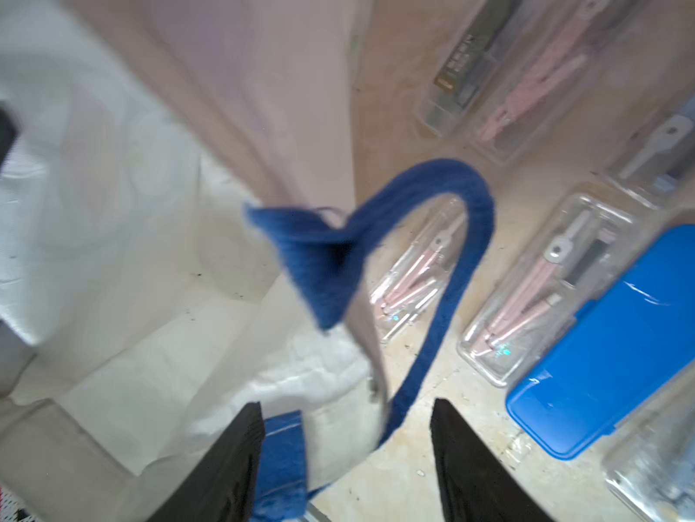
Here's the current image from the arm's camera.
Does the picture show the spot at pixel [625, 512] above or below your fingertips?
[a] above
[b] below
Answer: [b] below
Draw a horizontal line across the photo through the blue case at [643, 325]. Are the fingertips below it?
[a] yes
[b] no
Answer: [a] yes
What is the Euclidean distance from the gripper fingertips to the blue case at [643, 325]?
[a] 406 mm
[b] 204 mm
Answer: [b] 204 mm
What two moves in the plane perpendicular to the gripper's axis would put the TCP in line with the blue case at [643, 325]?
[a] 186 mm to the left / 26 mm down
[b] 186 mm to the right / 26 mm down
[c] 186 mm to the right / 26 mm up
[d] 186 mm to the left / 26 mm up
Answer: [b] 186 mm to the right / 26 mm down
